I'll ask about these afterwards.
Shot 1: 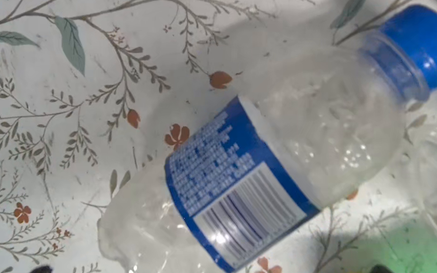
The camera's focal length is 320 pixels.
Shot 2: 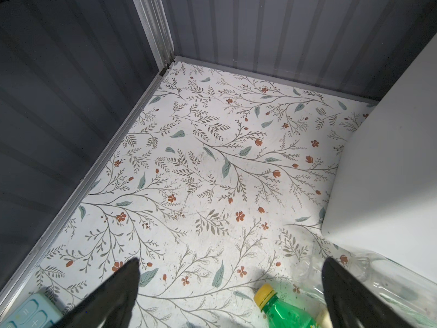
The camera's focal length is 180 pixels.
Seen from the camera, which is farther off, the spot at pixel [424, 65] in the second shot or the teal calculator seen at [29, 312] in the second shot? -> The teal calculator seen at [29, 312] in the second shot
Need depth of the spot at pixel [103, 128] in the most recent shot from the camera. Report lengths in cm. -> About 44.4 centimeters
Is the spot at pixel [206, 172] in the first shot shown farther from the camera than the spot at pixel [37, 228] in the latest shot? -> Nope
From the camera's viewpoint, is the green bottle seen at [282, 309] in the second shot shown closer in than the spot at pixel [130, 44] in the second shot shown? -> Yep
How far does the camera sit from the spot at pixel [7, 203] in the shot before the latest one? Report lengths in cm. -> About 22.2 centimeters
